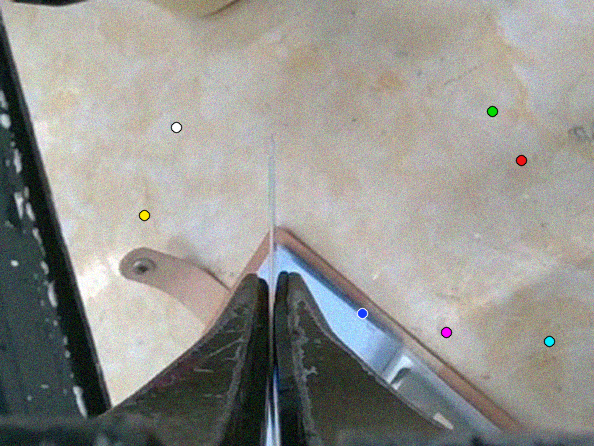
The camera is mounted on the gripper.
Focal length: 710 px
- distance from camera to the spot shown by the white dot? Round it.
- around 38 cm
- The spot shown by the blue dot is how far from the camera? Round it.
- around 30 cm
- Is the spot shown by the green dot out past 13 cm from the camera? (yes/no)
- yes
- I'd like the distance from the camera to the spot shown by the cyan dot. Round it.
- around 27 cm
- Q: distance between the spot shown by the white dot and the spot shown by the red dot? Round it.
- around 18 cm
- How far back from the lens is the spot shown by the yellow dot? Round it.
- around 38 cm
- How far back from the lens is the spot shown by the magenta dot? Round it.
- around 29 cm
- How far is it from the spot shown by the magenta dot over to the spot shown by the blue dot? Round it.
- around 4 cm
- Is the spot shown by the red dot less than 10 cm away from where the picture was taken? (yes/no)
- no
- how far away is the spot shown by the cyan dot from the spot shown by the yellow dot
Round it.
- around 21 cm
